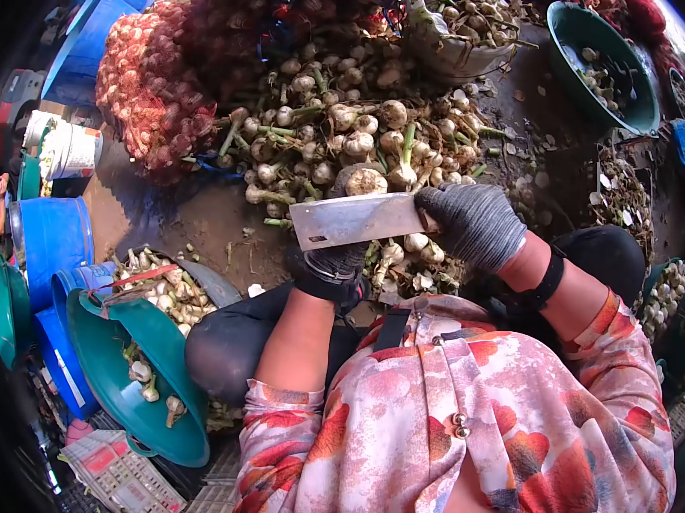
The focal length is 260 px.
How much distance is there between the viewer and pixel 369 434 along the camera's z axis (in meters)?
0.17

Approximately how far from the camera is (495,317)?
0.33 m

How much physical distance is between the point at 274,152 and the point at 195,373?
0.53 meters

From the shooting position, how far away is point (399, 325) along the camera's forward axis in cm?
32.2

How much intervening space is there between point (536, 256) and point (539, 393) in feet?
0.48

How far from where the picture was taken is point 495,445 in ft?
0.41

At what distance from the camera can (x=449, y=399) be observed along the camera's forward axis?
0.578ft

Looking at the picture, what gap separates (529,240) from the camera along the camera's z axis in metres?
0.23

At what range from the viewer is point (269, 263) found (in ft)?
2.40

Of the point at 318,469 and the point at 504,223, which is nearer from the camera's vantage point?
the point at 318,469

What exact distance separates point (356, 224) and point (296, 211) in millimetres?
60

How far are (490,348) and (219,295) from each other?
23.95 inches

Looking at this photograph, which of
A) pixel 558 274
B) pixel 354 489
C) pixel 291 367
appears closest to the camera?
pixel 354 489

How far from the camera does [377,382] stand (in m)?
0.22

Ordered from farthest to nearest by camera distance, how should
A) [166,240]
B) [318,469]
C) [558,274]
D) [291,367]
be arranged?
[166,240], [291,367], [558,274], [318,469]

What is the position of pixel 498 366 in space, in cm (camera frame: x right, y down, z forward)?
(13.7, 9.8, 18.8)

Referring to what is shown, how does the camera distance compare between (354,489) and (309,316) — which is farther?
(309,316)

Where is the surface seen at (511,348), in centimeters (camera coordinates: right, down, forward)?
(15.8, 8.8, 20.1)

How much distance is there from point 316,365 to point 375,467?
0.571 ft

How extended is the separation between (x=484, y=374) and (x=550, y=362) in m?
0.08

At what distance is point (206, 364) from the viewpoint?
0.31 metres

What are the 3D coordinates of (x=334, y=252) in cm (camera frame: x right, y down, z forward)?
(-0.8, -0.4, 28.3)
